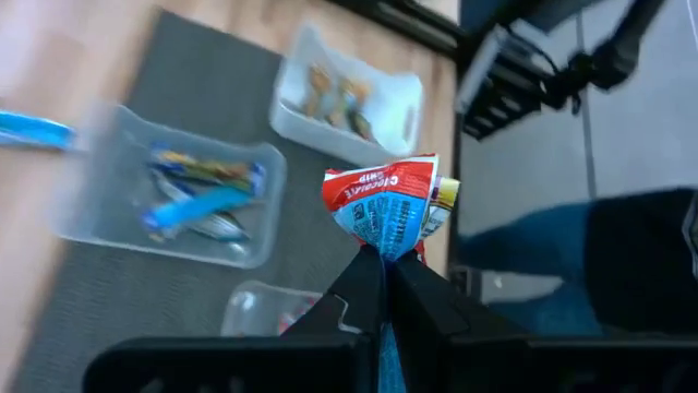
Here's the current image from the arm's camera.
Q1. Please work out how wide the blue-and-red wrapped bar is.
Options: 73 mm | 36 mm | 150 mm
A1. 36 mm

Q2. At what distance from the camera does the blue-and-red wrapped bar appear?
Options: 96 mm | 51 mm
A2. 96 mm

